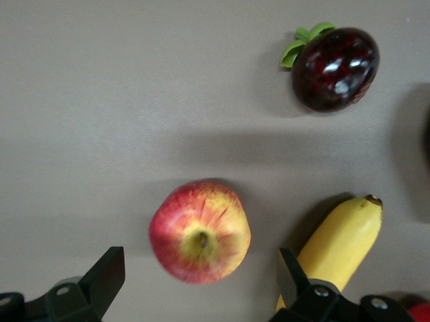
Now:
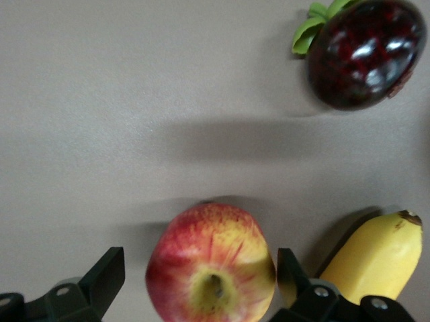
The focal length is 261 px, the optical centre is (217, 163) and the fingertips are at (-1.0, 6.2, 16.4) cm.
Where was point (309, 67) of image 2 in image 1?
[293, 78]
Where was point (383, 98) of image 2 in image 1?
[349, 104]
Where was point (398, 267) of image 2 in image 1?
[362, 238]
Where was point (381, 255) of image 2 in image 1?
[348, 228]
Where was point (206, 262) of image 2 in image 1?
[198, 219]
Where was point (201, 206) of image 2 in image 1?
[198, 181]
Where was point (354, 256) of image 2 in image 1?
[328, 230]
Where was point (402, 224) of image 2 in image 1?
[366, 204]
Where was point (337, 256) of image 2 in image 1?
[315, 231]
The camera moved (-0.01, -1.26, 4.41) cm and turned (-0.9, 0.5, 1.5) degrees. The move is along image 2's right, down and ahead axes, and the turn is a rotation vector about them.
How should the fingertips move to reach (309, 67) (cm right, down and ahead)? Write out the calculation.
In image 1: (293, 78)
Lens distortion: small
Corrected for the turn = (293, 78) rotated by (0.9, -0.5, -1.5) degrees = (289, 72)
Shift in x = 289 - 309 = -20 px
Pixels from centre = 289 - 217 = 72 px
Depth = (focal length * move right - pixels from centre * move ahead) / shift = (261 * (-0.01) - 72 * 4.41) / (-20) = (-2.61 - 317.52) / (-20) = -320.13 / (-20) = 16.0 cm
Right of the camera = (x - centre x) * depth / focal length = (309 - 217) * 16.0 / 261 = 5.6 cm
Down from the camera = (y - centre y) * depth / focal length = (67 - 163) * 16.0 / 261 = -5.9 cm
Offset = (right, down, depth) - fingertips = (5.6, -5.9, 16.0) - (-1.0, 6.2, 16.4) = (6.6, -12.1, -0.4) cm
Would the fingertips close on that exact spot? no
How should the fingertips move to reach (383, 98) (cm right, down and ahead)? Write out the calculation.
In image 1: (349, 104)
Lens distortion: small
Corrected for the turn = (349, 104) rotated by (0.9, -0.5, -1.5) degrees = (345, 97)
Shift in x = 345 - 383 = -38 px
Pixels from centre = 345 - 217 = 128 px
Depth = (focal length * move right - pixels from centre * move ahead) / shift = (261 * (-0.01) - 128 * 4.41) / (-38) = (-2.61 - 564.48) / (-38) = -567.09 / (-38) = 14.9 cm
Right of the camera ≈ 9.6 cm
Down from the camera ≈ -3.8 cm
Offset = (right, down, depth) - fingertips = (9.6, -3.8, 14.9) - (-1.0, 6.2, 16.4) = (10.6, -10.0, -1.5) cm
Would the fingertips close on that exact spot? no
